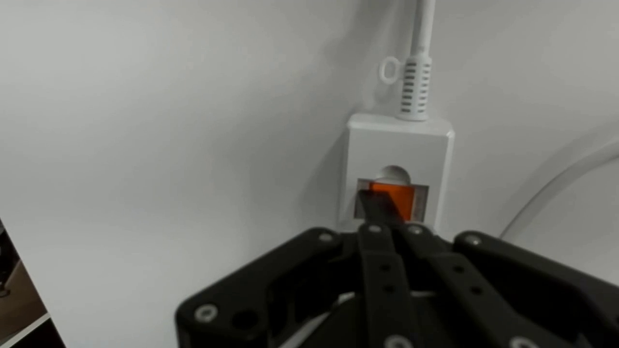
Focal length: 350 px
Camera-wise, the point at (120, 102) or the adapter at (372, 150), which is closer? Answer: The adapter at (372, 150).
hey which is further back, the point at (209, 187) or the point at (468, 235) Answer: The point at (209, 187).
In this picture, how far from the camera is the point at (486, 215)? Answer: Around 0.196 metres.
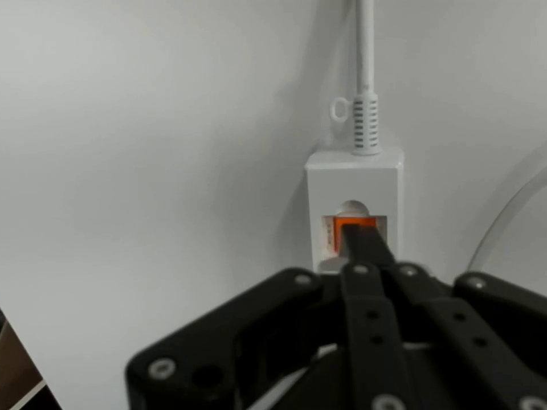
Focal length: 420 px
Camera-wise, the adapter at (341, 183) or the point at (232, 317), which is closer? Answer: The point at (232, 317).
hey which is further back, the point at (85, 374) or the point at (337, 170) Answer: The point at (85, 374).
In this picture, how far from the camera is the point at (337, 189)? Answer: Around 0.202 metres.
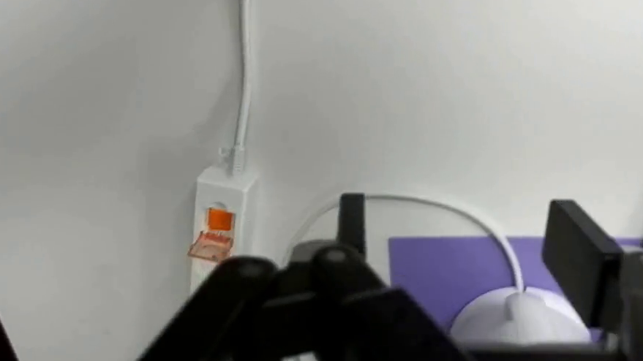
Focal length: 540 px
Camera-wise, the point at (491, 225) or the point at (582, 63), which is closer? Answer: The point at (582, 63).
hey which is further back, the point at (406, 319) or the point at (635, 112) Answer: The point at (635, 112).
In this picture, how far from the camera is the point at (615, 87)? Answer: Around 0.418 metres.
